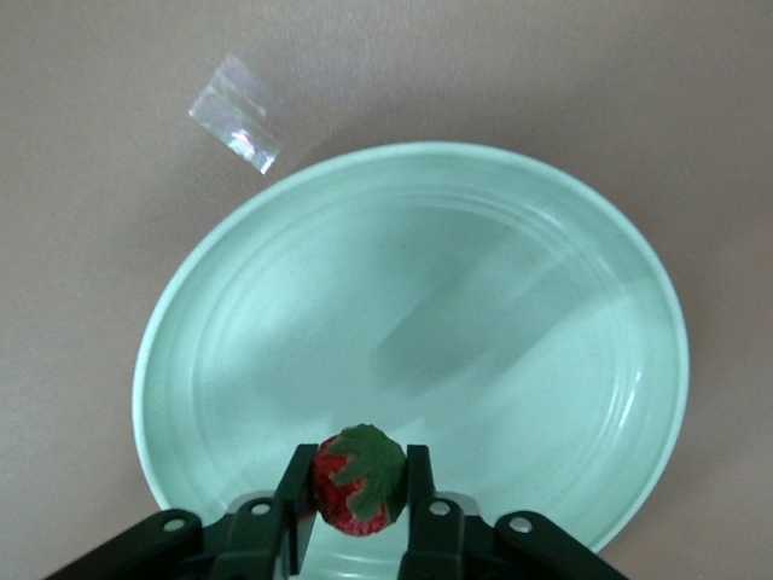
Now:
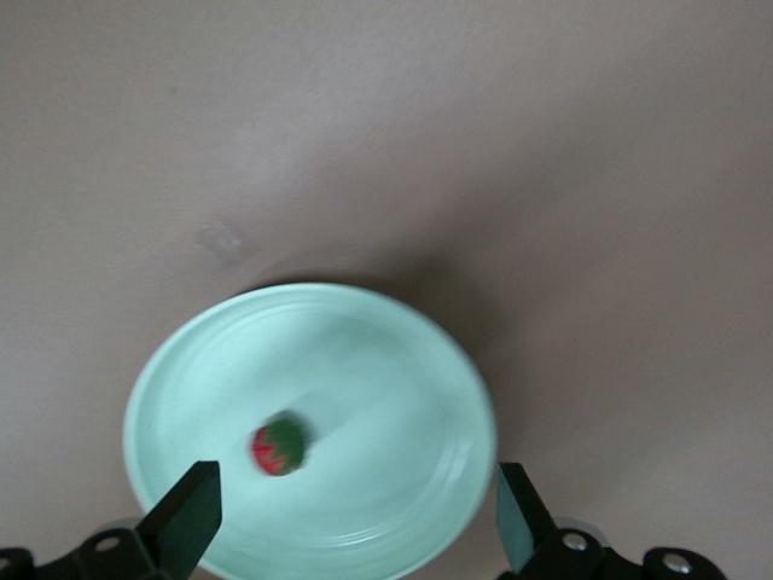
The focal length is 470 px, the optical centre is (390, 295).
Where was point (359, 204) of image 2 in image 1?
[449, 18]
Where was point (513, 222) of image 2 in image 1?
[695, 19]
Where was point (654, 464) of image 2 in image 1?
out of view
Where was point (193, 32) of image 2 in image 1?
out of view
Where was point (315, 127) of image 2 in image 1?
out of view
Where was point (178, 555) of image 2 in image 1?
on the gripper
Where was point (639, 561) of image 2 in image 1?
on the gripper
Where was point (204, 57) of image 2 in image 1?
out of view
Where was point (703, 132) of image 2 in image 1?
out of view
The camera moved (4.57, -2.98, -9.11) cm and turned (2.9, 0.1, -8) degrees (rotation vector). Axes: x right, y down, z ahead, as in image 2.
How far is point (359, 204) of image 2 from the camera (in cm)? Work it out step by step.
Same point in image 1: (449, 18)
Lens distortion: small
With the camera's turn undone = (449, 18) rotated by (-2.9, -0.1, 8) degrees = (482, 60)
Shift in y = 60 - 204 = -144 px
Pixels from centre = 60 - 295 = -235 px
Depth = (focal length × move down - pixels from centre × move ahead) / shift = (470 × (-2.98) - (-235) × (-9.11)) / (-144) = (-1400.6 - 2140.85) / (-144) = -3541.45 / (-144) = 24.6 cm
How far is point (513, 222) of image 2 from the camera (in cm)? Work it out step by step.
Same point in image 1: (695, 19)
Lens distortion: small
With the camera's turn undone = (695, 19) rotated by (-2.9, -0.1, 8) degrees = (719, 94)
Shift in x = 719 - 513 = 206 px
Pixels from centre = 719 - 390 = 329 px
Depth = (focal length × move right - pixels from centre × move ahead) / shift = (470 × 4.57 - 329 × (-9.11)) / 206 = (2147.9 - (-2997.19)) / 206 = 5145.09 / 206 = 25.0 cm
